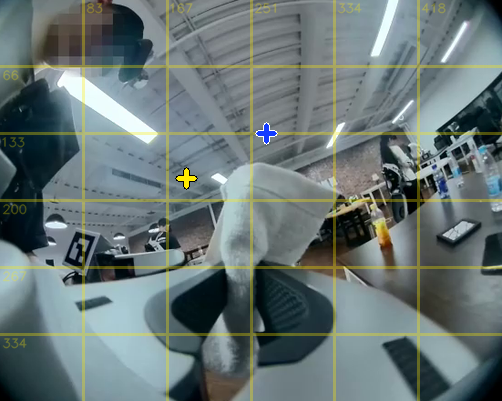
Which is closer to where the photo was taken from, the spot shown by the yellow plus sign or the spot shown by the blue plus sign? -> spot shown by the blue plus sign
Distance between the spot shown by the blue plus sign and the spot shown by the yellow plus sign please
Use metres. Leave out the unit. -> 2.64
